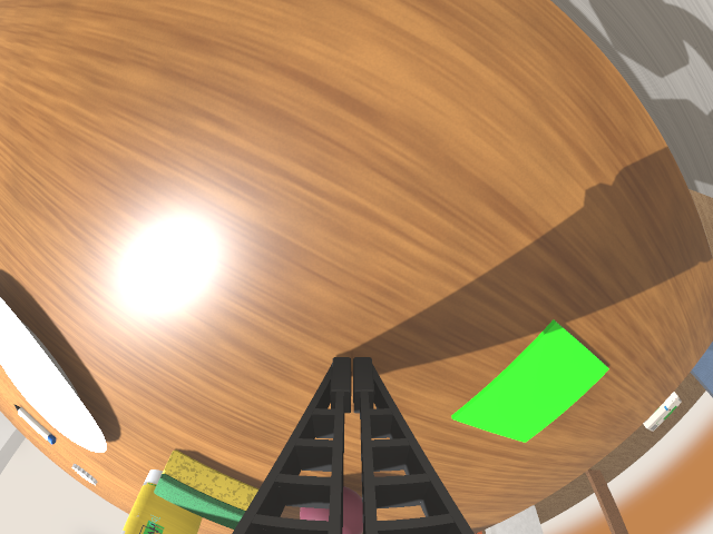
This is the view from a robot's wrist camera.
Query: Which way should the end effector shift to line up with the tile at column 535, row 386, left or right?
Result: right
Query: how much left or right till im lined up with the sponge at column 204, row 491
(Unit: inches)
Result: left by 4.0
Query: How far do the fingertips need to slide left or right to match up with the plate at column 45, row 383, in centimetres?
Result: left by 26.7
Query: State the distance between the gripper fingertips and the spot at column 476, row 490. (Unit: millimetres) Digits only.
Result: 166
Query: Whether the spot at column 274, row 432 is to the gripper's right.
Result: no
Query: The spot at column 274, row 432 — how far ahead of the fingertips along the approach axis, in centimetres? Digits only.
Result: 0.6
